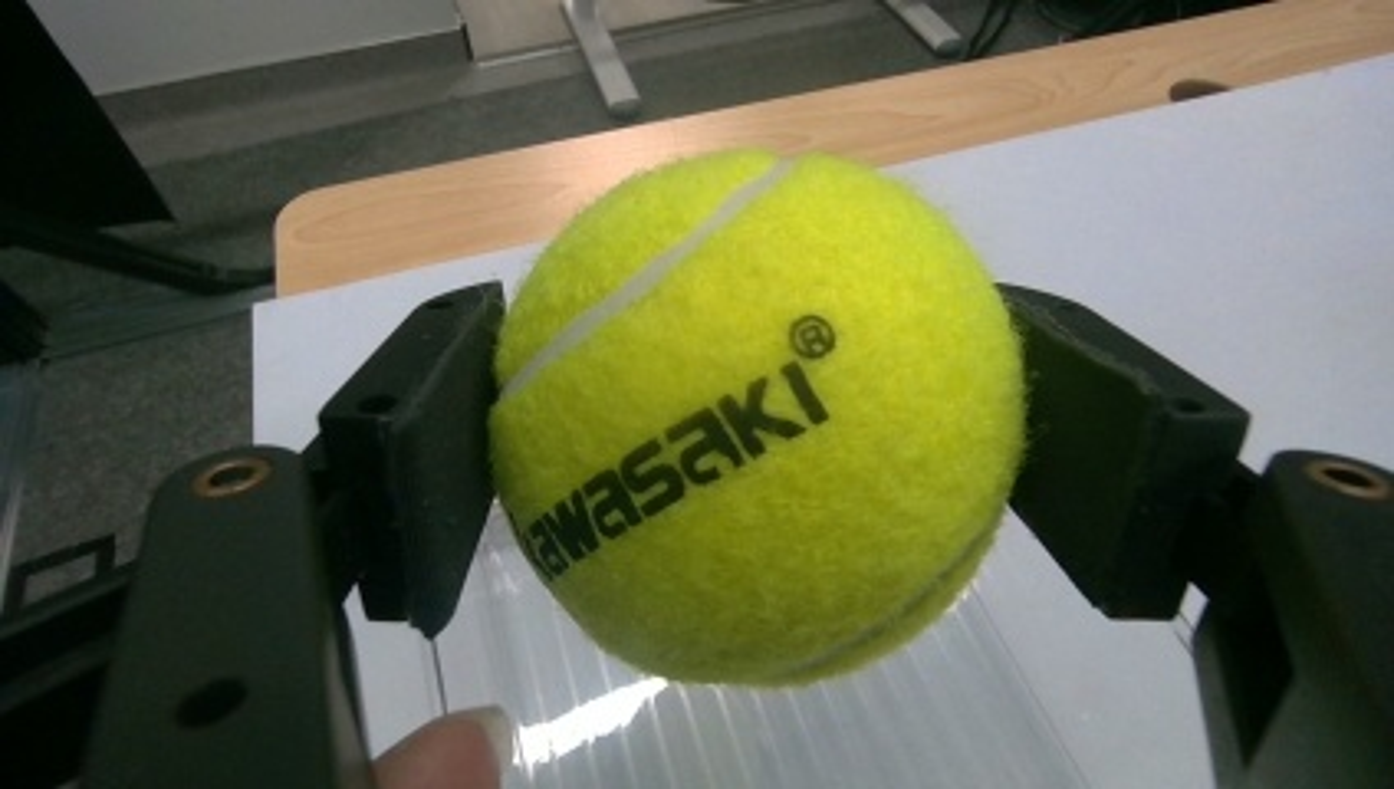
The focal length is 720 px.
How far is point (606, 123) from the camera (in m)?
1.525
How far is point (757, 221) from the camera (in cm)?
8.0
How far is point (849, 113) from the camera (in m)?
0.425
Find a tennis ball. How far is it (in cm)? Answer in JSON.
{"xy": [757, 419], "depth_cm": 7.6}
